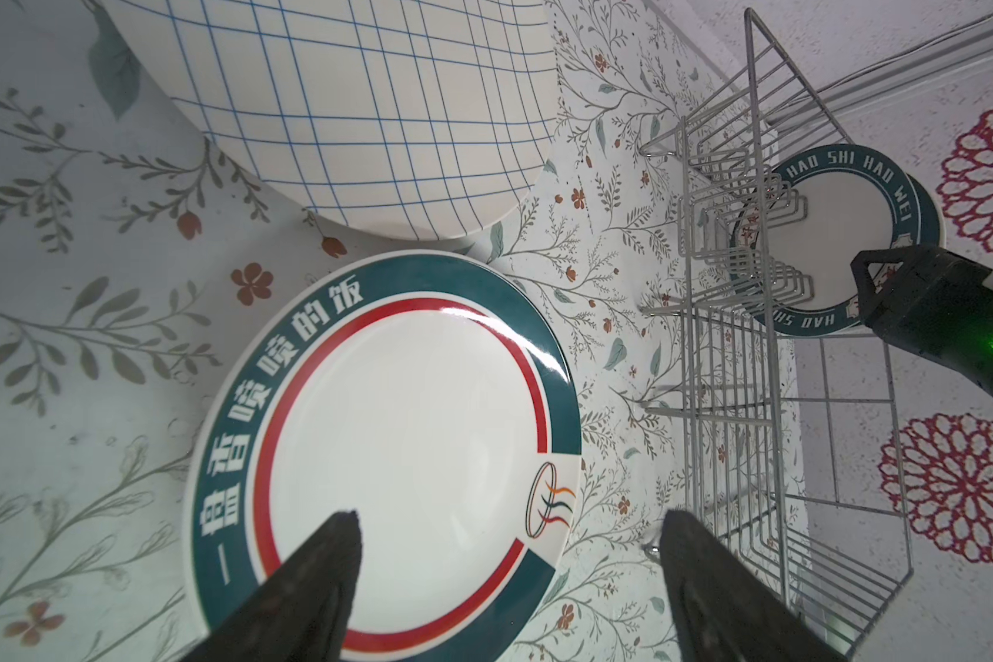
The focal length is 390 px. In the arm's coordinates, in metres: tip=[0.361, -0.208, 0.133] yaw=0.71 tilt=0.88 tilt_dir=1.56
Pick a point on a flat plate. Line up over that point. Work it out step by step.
Flat plate: at (408, 434)
Going straight down, the gripper lands at: (357, 450)
Offset right in the image: about 0.027 m
Offset up in the image: about 0.005 m
Image right, in the arm's axes = (cos(yaw), sin(yaw)) = (cos(0.71), sin(0.71)) = (0.758, 0.652)
Image up, in the arm's axes = (-sin(yaw), cos(yaw)) = (-0.652, 0.758)
Move = offset right * image right + offset up * image up = 0.027 * (0.758, 0.652) + 0.005 * (-0.652, 0.758) = (0.017, 0.021) m
Goal = tip + move = (0.361, -0.208) + (0.017, 0.021) = (0.378, -0.187) m
Distance to move = sqrt(0.017^2 + 0.021^2) = 0.027 m
Lined up to begin with (within 0.02 m)? 0.027 >= 0.02, so no
